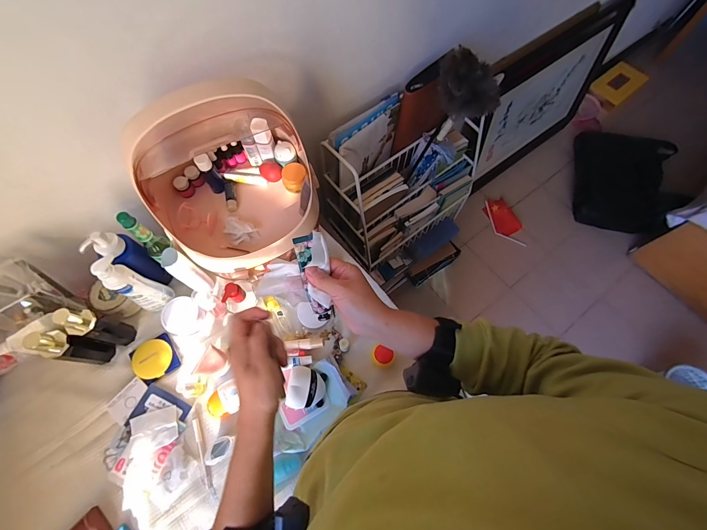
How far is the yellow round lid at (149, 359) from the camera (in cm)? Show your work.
Endpoints: (130, 359), (172, 359)
Real size: about 8.6 cm
Size in pixels = 172 - 130 = 42 px
Focal length: about 330 px
Distance from the camera = focal length * real size / size in pixels = 330 * 8.6 / 42 = 67.6 cm
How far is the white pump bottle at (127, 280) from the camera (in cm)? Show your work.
Endpoints: (91, 266), (167, 303)
Real size: about 16.4 cm
Size in pixels = sqrt((167 - 91)^2 + (303 - 266)^2) = 85 px
Distance from the camera = focal length * real size / size in pixels = 330 * 16.4 / 85 = 63.7 cm
